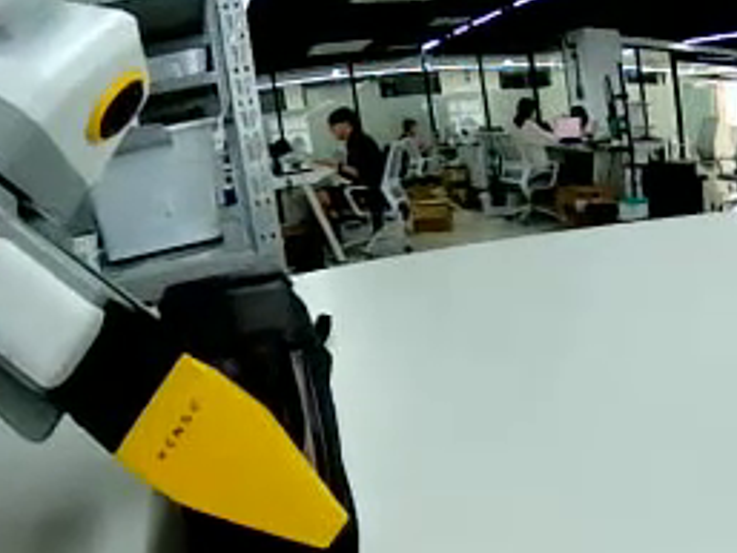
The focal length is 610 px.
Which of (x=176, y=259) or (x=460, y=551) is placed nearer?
(x=460, y=551)

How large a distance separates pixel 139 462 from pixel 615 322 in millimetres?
299

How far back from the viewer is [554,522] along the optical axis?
16.8 centimetres

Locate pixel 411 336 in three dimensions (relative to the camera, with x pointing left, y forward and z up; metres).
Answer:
(-0.026, 0.364, -0.036)

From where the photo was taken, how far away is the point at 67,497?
0.218m

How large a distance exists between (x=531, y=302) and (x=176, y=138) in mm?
944

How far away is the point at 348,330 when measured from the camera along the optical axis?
393 mm

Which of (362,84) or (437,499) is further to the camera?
(362,84)

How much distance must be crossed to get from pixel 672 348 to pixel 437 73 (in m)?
5.870

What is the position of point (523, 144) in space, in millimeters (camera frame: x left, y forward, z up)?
(-1387, 5284, 1217)

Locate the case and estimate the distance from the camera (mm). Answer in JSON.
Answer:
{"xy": [328, 434], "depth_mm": 152}

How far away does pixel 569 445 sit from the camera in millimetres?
212

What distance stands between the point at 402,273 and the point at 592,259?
0.558ft

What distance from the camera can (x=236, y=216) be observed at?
4.531ft

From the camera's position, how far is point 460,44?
5.742 m

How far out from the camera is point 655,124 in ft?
17.469

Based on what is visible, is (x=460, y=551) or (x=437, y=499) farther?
(x=437, y=499)

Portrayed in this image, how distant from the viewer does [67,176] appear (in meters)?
0.172
